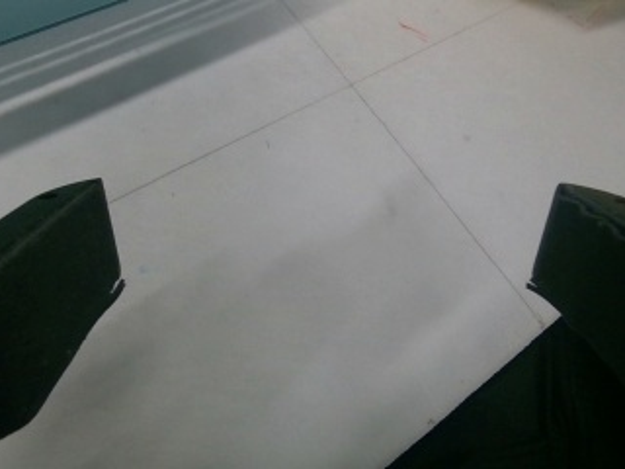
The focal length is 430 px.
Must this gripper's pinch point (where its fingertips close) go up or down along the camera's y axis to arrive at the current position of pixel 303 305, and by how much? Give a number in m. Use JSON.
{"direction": "down", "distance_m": 0.026}

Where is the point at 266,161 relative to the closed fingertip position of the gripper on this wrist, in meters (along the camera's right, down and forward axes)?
(-0.016, -0.020, 0.036)

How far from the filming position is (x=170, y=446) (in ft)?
0.357

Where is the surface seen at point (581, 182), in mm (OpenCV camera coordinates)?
(103, -20, 165)

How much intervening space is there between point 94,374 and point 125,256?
3.4 centimetres

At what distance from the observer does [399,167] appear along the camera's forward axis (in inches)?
6.00

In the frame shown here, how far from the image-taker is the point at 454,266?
0.467ft

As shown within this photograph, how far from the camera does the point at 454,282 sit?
0.460 feet

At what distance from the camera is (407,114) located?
0.531 feet

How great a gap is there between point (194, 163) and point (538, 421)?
0.133 m

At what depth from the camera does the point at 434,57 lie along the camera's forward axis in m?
0.174

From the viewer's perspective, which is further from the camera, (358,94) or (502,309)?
(358,94)

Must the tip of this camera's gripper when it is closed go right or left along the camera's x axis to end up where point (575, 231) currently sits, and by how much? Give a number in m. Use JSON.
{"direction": "right", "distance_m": 0.042}

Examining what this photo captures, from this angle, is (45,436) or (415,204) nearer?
(45,436)

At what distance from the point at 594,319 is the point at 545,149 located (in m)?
0.118

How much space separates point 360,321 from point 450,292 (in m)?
0.032

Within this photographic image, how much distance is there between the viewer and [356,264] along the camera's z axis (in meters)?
0.136

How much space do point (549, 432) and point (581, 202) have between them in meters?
0.090

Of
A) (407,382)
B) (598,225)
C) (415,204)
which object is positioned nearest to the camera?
(598,225)

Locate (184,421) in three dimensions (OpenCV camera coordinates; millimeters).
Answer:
(-34, 50, 112)

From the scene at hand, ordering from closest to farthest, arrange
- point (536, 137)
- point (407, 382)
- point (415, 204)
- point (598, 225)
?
point (598, 225), point (407, 382), point (415, 204), point (536, 137)

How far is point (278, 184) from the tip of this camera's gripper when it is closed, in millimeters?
38

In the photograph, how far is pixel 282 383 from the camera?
0.120m

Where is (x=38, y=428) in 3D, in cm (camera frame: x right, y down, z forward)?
(-7.0, 5.0, 10.5)

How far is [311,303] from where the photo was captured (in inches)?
5.09

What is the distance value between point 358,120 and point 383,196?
32mm

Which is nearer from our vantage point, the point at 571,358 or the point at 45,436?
the point at 45,436
